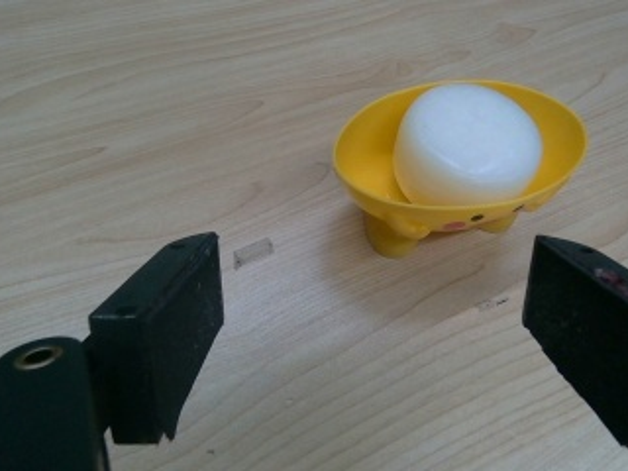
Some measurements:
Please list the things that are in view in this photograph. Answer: Yellow dish, white rounded object, wood-grain surface, black gripper fingers
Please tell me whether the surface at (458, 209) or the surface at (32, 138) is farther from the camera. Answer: surface at (32, 138)
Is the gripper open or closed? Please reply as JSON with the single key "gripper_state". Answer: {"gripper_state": "open"}
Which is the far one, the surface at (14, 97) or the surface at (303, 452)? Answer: surface at (14, 97)
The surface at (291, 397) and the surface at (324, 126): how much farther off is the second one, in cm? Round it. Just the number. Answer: 8
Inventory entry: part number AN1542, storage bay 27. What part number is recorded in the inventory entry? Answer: AN1542
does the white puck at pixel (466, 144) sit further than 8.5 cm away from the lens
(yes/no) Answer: Yes.
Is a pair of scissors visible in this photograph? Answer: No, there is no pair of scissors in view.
